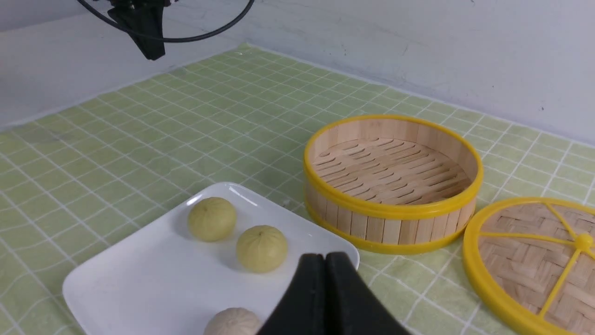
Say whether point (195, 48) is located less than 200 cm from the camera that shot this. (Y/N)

Y

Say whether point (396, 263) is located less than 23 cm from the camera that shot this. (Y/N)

N

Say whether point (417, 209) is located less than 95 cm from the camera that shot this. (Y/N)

Y

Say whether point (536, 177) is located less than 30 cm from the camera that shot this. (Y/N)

N

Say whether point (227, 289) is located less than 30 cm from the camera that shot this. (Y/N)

N

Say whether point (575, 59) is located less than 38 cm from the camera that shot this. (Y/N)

N

